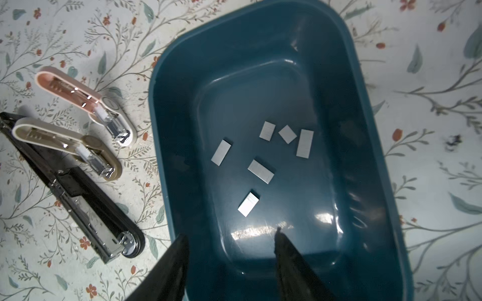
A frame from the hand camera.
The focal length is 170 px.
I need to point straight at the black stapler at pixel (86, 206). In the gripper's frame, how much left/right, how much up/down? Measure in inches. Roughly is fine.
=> left by 7 in; down by 3 in
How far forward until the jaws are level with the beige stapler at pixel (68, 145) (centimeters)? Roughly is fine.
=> 14 cm
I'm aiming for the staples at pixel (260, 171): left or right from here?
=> right
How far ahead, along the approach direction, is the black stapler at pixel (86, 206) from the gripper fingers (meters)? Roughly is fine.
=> 0.10 m
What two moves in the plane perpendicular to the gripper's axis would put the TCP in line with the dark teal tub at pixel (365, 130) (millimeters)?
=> right by 91 mm; up by 46 mm
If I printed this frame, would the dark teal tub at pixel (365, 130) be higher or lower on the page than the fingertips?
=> higher
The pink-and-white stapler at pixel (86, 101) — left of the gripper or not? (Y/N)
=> Y
